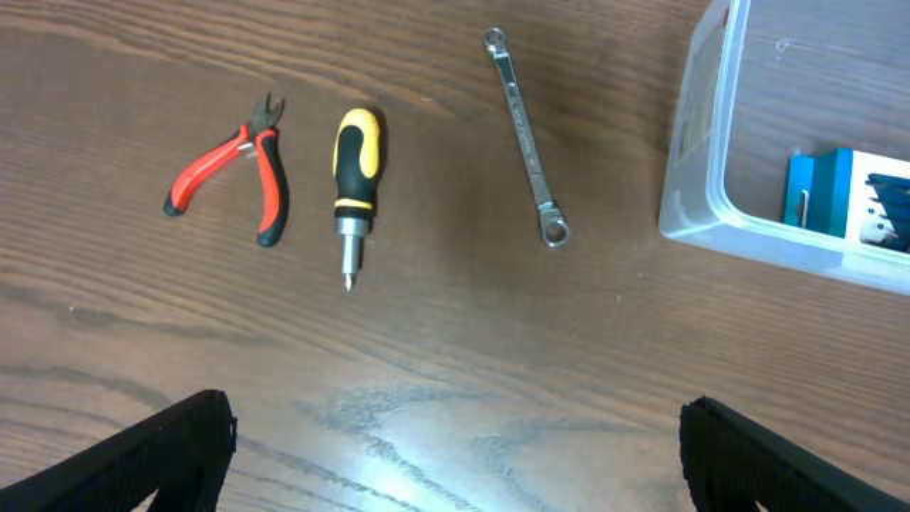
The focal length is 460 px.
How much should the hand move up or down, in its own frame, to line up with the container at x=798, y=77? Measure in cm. 4.4 up
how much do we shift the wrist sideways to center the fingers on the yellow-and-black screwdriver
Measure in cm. 6.6 to the left
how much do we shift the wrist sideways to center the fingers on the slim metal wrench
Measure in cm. 6.6 to the right
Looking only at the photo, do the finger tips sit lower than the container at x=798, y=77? Yes
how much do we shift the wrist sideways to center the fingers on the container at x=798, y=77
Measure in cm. 24.3 to the right
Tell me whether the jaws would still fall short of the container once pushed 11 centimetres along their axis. Yes
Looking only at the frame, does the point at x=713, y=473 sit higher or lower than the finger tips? Lower
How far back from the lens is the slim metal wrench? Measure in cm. 31.6
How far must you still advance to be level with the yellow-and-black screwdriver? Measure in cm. 22.4
